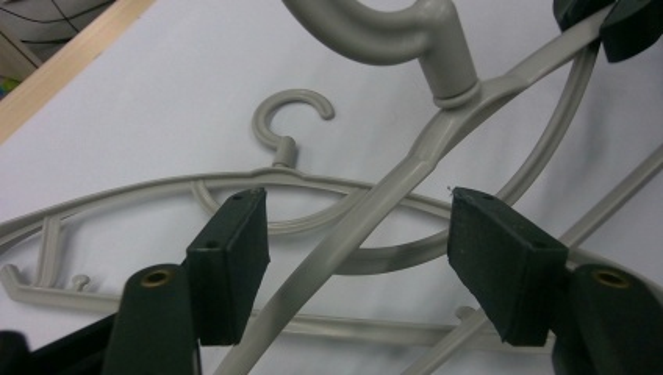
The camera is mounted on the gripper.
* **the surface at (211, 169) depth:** 0.259 metres
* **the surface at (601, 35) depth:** 0.115 metres
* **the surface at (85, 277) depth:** 0.218 metres
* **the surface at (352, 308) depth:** 0.194 metres
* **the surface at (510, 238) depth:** 0.073 metres
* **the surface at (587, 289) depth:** 0.061 metres
